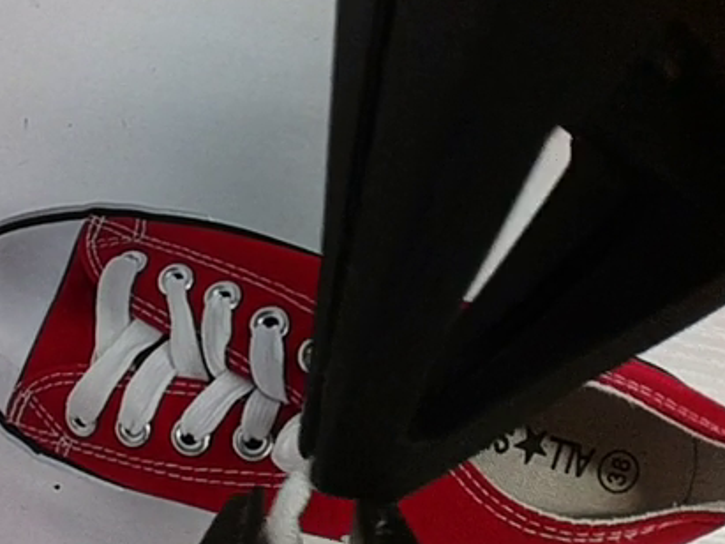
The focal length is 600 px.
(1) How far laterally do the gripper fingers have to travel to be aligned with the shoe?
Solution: left 2.0 inches
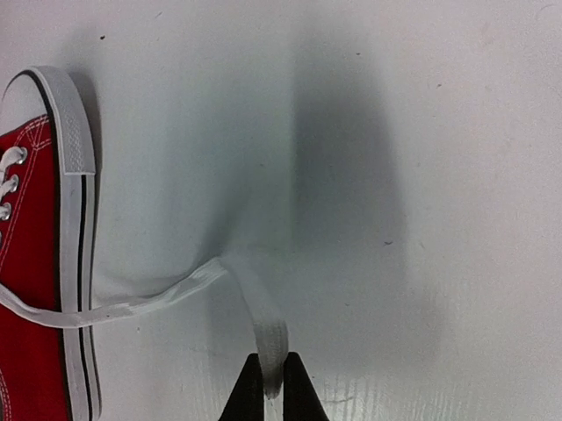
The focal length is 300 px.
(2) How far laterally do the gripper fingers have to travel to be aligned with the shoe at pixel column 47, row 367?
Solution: left 4.9 inches
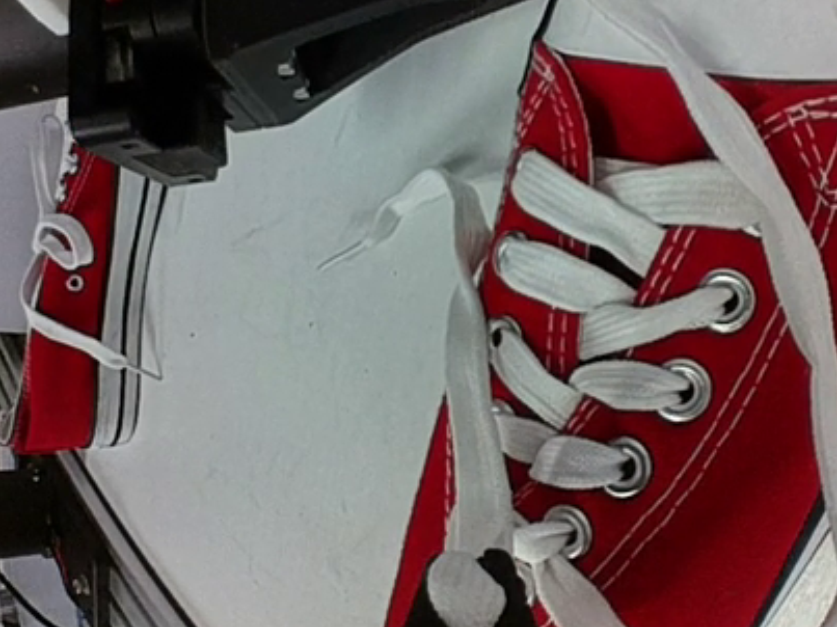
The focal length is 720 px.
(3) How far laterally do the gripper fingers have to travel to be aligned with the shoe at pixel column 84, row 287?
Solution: left 7.7 inches
